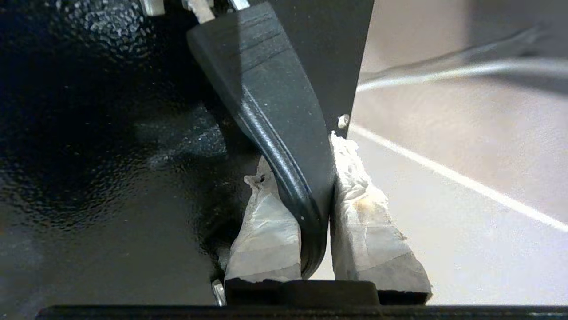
Checking: how far is pixel (513, 59) from my camera right now? (Unit: cm) 22.4
Which is closer to the camera if you compare pixel (522, 225) and pixel (428, 66)? pixel (428, 66)
Pixel (428, 66) and pixel (513, 59): distance? (Unit: cm) 7.3
please estimate depth for pixel (479, 19)
(Unit: cm) 21.3
What depth does the camera see pixel (537, 164) at? (Unit: cm) 30.4
Could you check if pixel (397, 74) is closer to the camera than 76 centimetres? Yes or no? yes
